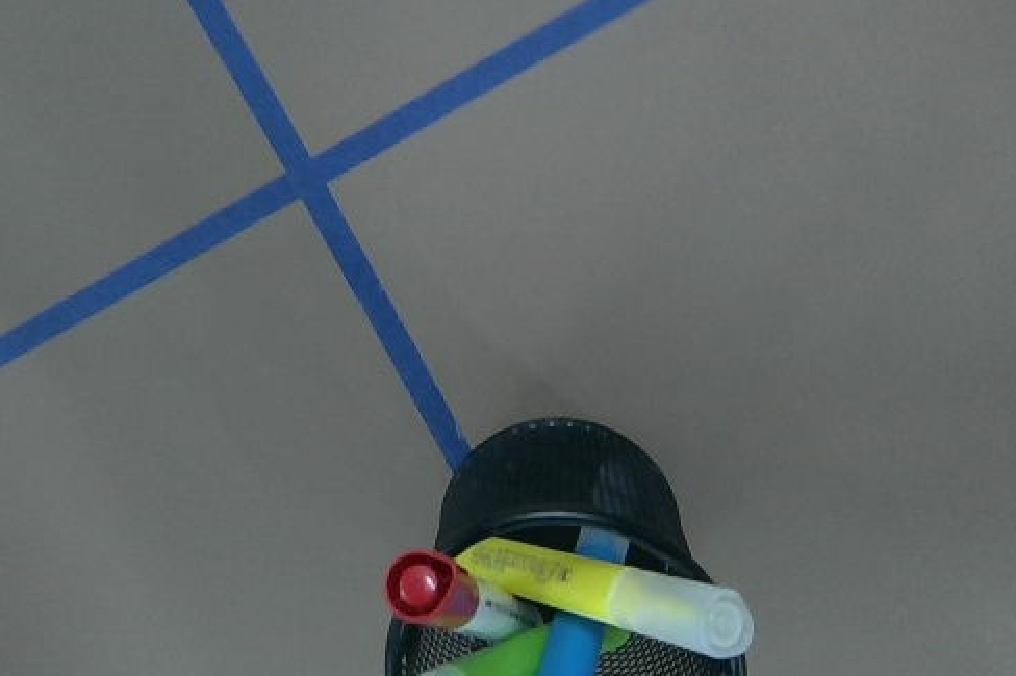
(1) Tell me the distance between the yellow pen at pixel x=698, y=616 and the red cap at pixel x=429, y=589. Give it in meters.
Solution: ~0.061 meters
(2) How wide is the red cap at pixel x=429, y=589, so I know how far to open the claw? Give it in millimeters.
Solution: ~15 millimeters
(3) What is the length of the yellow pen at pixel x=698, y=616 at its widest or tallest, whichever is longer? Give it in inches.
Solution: ~2.8 inches
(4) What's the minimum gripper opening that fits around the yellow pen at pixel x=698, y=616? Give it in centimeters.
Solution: ~1.4 centimeters
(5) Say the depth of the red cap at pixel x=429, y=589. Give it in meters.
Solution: ~0.201 meters
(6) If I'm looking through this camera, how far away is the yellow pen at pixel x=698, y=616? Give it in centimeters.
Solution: ~21.2 centimeters
